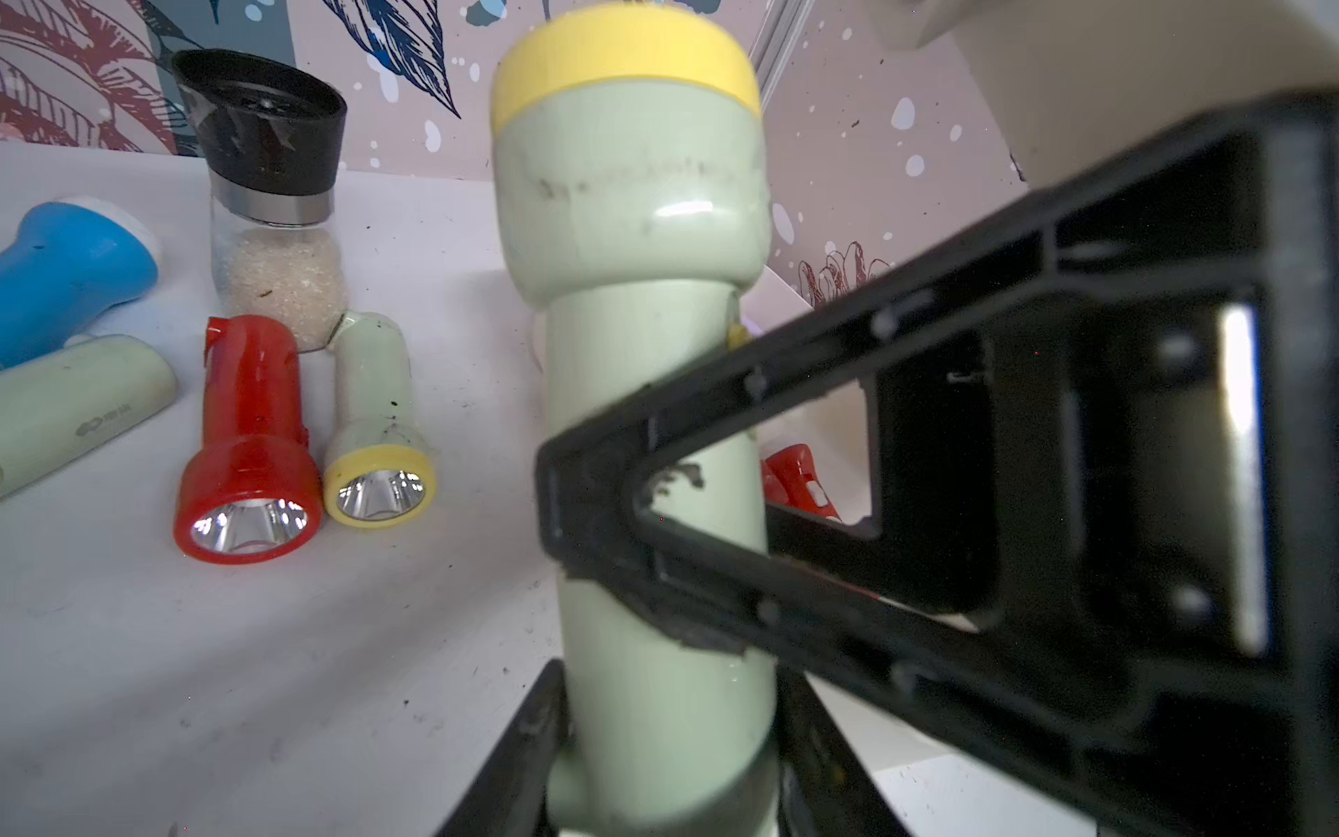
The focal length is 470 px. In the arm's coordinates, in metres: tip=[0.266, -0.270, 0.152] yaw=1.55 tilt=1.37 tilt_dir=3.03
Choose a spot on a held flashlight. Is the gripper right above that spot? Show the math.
Held flashlight: pixel (651, 363)
Where the gripper would land: (523, 835)
Error right in the image ≈ -0.027 m (measured in the arm's xy plane; from this camera angle, the point appears right of the landing spot)
Error up in the image ≈ 0.009 m
Image right, in the arm's axes = (cos(yaw), sin(yaw)) = (cos(1.55), sin(1.55)) = (0.021, 1.000)
Image up, in the arm's axes = (-sin(yaw), cos(yaw)) = (-1.000, 0.021)
Move = error right * image right + error up * image up = -0.027 * (0.021, 1.000) + 0.009 * (-1.000, 0.021) = (-0.010, -0.027) m
Target = tip + move = (0.266, -0.270) + (-0.010, -0.027) = (0.256, -0.297) m
Distance to move = sqrt((-0.010)^2 + (-0.027)^2) = 0.029 m
Lined up (within 0.02 m)? 0.029 >= 0.02, so no
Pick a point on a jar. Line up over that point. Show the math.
Jar: pixel (275, 217)
Where the gripper would land: (523, 835)
Error right in the image ≈ -0.187 m
Error up in the image ≈ 0.195 m
Image right, in the arm's axes = (cos(yaw), sin(yaw)) = (cos(1.55), sin(1.55)) = (0.021, 1.000)
Image up, in the arm's axes = (-sin(yaw), cos(yaw)) = (-1.000, 0.021)
Move = error right * image right + error up * image up = -0.187 * (0.021, 1.000) + 0.195 * (-1.000, 0.021) = (-0.199, -0.183) m
Target = tip + move = (0.266, -0.270) + (-0.199, -0.183) = (0.067, -0.453) m
Distance to move = sqrt((-0.199)^2 + (-0.183)^2) = 0.270 m
Lined up to begin with (within 0.02 m)? 0.270 >= 0.02, so no
